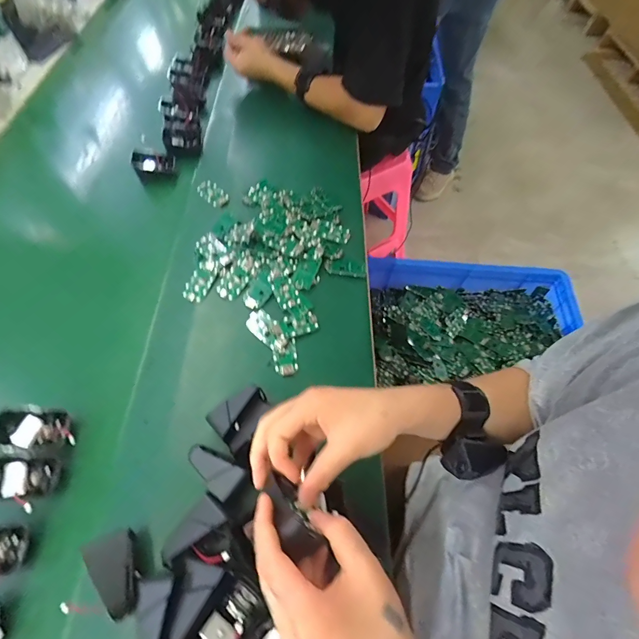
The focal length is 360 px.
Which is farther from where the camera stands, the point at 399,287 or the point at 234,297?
the point at 399,287

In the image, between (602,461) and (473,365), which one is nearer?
(602,461)

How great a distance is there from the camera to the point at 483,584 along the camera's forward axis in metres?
0.352

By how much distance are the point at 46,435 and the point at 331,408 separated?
34.2 centimetres

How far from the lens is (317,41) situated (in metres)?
0.876

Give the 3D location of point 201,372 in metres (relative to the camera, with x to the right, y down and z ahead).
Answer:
(-0.152, 0.069, 0.464)

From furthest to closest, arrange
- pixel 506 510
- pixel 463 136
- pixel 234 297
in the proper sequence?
pixel 463 136 → pixel 234 297 → pixel 506 510

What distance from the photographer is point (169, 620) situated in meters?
0.303

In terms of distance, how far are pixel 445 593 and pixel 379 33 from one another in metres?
0.860

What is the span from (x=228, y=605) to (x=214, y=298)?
34.9 centimetres

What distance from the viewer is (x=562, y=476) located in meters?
0.251

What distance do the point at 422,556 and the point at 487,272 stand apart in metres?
0.667

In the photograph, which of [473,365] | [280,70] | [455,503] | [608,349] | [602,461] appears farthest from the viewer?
[473,365]

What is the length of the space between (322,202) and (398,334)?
388 mm

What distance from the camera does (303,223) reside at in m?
0.567

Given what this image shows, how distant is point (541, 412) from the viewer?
1.144ft

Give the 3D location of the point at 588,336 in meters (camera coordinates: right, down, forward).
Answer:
(0.237, 0.015, 0.317)

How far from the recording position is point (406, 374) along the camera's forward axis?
81.7 cm

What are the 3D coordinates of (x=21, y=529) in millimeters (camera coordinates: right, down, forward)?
(-301, 212, 362)

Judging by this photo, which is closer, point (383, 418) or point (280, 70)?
point (383, 418)

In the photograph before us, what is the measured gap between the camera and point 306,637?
216mm

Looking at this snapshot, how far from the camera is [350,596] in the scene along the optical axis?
0.234m

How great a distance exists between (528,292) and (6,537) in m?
1.047
